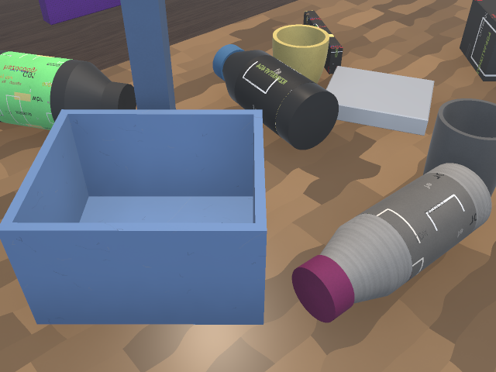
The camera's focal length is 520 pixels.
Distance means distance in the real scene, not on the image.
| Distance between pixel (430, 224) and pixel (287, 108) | 13.4 centimetres |
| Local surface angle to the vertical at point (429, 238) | 36° |
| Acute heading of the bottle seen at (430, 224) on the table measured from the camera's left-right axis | 38° |
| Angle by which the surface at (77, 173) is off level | 90° |
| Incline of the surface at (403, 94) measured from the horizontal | 0° |
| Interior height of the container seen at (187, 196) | 6.1 centimetres |
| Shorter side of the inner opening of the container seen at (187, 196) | 8.9 centimetres |
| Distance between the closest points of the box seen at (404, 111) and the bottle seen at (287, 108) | 1.0 centimetres |
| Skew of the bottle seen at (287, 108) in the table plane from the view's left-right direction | 56° |
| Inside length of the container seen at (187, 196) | 10.5 centimetres |
